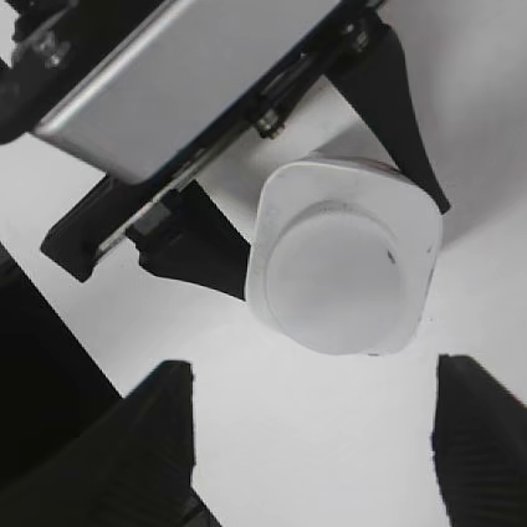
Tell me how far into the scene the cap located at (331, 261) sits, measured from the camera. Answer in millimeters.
169 millimeters
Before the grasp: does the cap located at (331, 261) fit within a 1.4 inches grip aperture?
no
